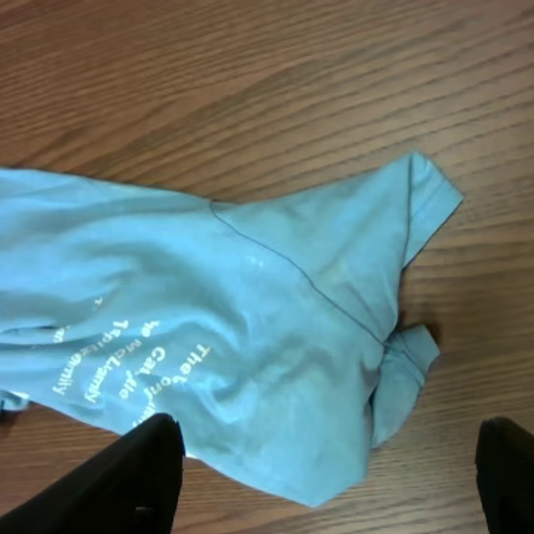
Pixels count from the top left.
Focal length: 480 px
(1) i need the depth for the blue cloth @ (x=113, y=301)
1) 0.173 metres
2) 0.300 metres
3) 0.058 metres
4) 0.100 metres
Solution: 2)
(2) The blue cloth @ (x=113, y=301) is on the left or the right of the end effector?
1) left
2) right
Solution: 1)
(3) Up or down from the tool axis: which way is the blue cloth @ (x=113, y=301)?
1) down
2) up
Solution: 1)
